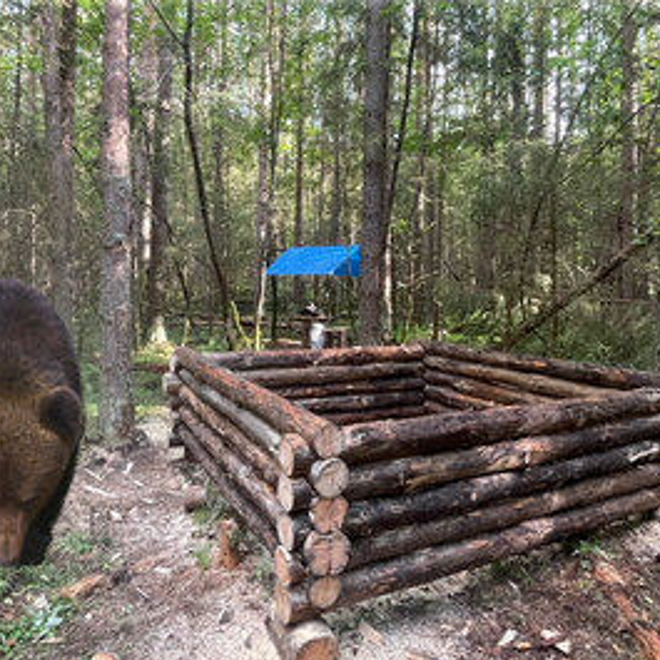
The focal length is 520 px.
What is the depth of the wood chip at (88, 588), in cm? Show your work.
Edge pixels: (61, 597), (109, 575)
Physical size ≈ 31.2 cm
Size in pixels = √((109 − 61)² + (597 − 575)²) = 53 px
Depth = focal length × physical size ÷ size in pixels = 520 × 31.2 ÷ 53 = 306.1 cm
